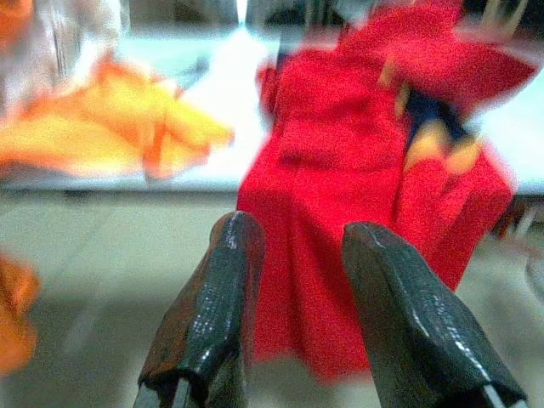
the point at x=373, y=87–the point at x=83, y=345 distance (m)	0.921
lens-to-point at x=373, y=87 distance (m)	0.323
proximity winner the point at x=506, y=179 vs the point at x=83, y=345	point at x=506, y=179
